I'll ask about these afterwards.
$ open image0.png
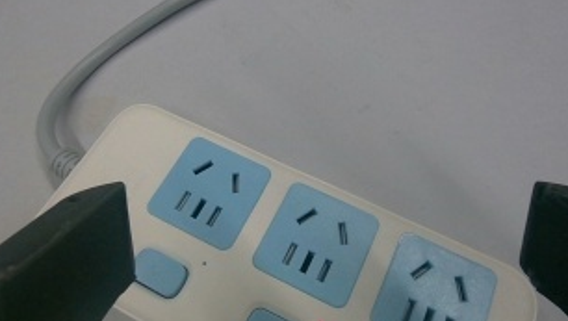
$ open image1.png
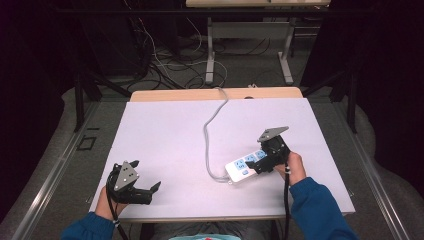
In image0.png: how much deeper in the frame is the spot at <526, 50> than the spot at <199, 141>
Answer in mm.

57 millimeters

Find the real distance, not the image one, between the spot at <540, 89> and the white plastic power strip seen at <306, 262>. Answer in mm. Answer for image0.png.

153 millimeters

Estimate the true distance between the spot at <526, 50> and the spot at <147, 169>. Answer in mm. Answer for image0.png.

196 millimeters

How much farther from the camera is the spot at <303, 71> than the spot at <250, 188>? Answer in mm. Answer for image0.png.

60 millimeters

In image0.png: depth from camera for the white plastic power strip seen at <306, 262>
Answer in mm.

132 millimeters

